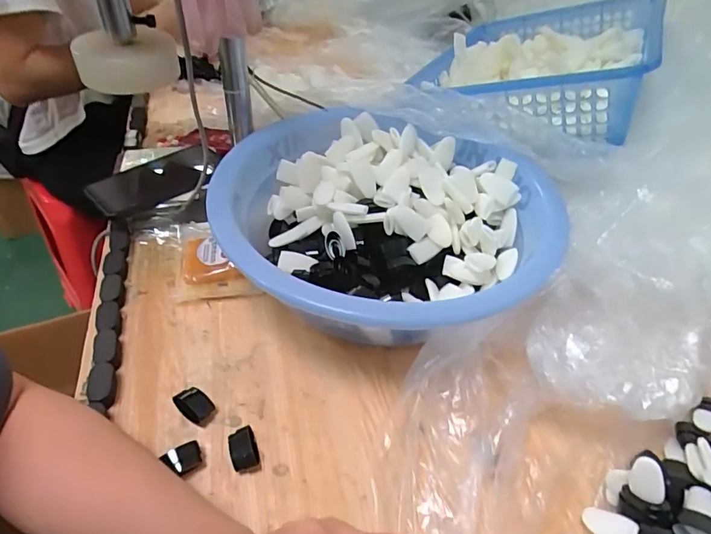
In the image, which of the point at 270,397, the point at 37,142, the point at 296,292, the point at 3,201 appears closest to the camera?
the point at 296,292

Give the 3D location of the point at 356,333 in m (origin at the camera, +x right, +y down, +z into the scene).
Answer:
(0.001, 0.061, 0.426)

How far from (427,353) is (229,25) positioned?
0.347 metres

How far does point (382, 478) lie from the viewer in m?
0.363

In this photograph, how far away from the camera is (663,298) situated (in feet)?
1.230

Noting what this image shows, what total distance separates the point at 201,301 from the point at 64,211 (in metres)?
0.614

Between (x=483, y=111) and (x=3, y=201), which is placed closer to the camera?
(x=483, y=111)

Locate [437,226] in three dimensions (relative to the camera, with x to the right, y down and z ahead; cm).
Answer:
(9.1, -4.4, 51.4)

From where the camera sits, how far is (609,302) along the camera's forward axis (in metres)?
0.411

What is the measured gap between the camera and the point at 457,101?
1.825 ft

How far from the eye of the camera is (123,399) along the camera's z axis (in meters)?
0.407

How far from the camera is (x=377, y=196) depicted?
538mm

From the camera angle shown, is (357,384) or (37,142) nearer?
(357,384)

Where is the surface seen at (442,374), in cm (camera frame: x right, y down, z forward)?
(7.4, 9.1, 39.5)

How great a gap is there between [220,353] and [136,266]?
0.538 feet

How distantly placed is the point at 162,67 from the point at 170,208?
0.158 metres

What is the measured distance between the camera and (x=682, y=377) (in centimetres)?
33.9

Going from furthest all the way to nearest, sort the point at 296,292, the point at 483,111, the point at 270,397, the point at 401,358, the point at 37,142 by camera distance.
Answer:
the point at 37,142 → the point at 483,111 → the point at 401,358 → the point at 270,397 → the point at 296,292

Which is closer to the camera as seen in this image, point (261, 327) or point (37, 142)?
point (261, 327)

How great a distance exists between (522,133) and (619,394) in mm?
348

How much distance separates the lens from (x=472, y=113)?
0.572m

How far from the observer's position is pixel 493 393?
1.301 feet

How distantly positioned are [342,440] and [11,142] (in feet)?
2.786
